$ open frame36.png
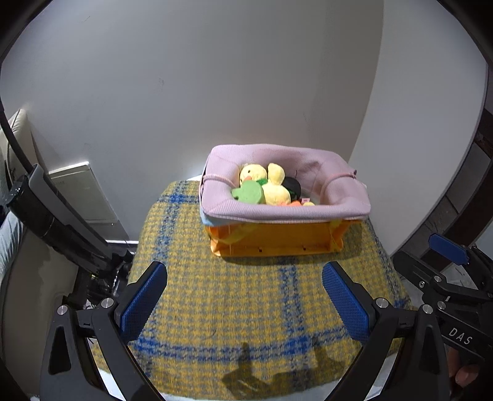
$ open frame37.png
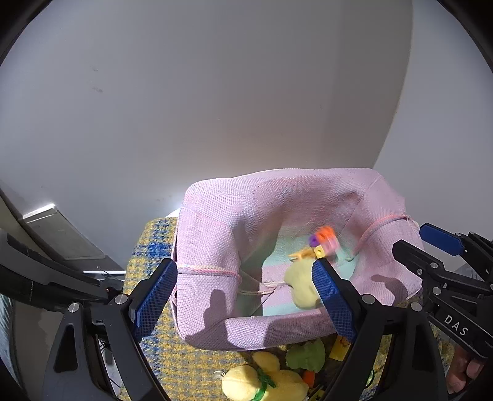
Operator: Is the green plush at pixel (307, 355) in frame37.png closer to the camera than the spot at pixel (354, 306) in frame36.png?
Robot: No.
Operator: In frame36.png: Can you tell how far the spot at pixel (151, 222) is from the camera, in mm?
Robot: 402mm.
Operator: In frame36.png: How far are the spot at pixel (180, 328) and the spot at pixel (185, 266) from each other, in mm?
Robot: 122mm.
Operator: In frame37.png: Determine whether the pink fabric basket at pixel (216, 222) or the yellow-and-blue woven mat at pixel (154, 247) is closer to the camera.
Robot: The pink fabric basket.
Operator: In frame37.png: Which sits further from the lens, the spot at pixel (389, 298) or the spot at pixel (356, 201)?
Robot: The spot at pixel (356, 201).
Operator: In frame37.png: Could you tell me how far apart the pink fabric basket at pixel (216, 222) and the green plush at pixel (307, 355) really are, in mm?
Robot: 227mm.
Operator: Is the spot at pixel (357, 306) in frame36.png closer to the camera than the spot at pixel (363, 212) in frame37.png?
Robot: Yes.
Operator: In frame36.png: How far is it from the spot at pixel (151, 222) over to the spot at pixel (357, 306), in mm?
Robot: 429mm.
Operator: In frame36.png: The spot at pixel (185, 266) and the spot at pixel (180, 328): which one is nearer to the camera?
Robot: The spot at pixel (180, 328).
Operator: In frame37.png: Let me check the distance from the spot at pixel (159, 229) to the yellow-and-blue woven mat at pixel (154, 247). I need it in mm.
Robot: 42mm.
